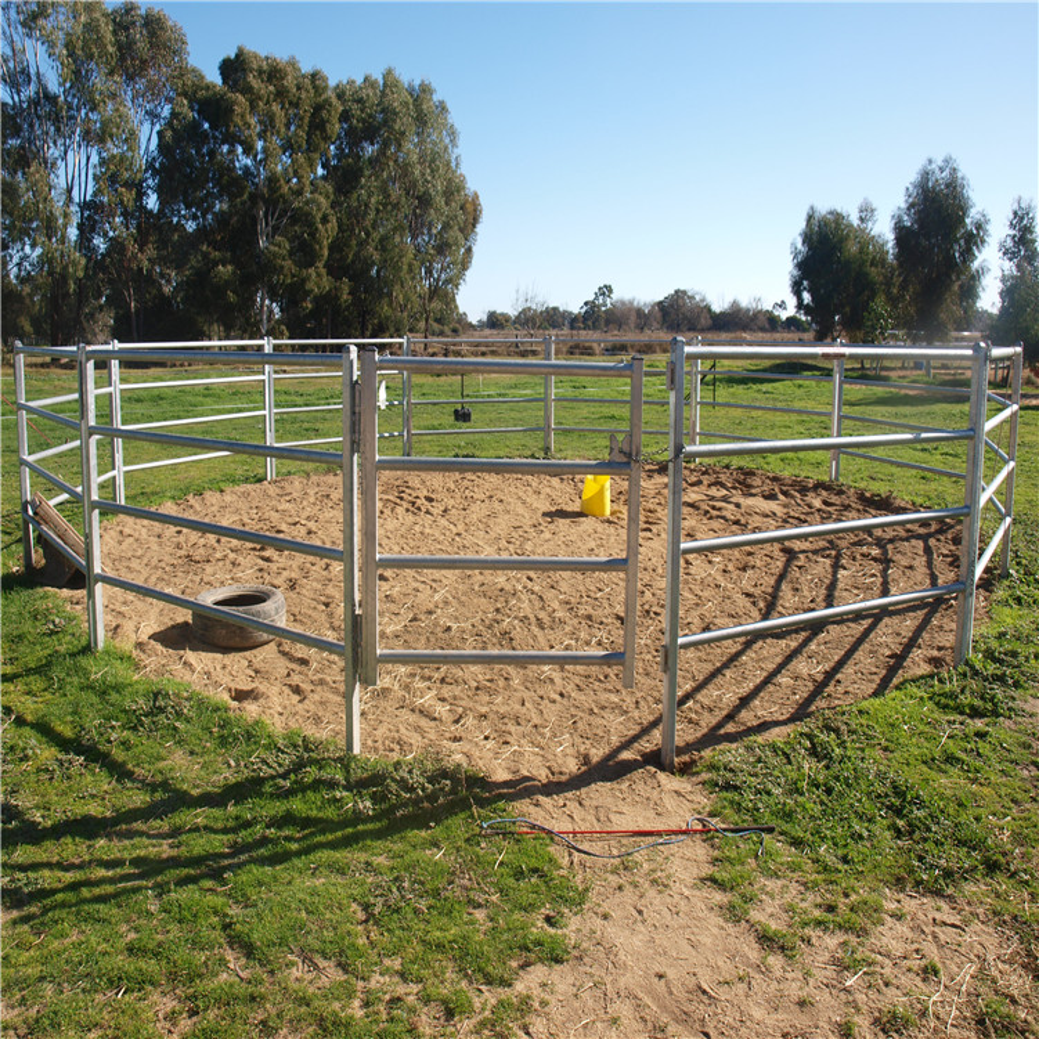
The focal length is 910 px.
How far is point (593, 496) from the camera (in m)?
7.320
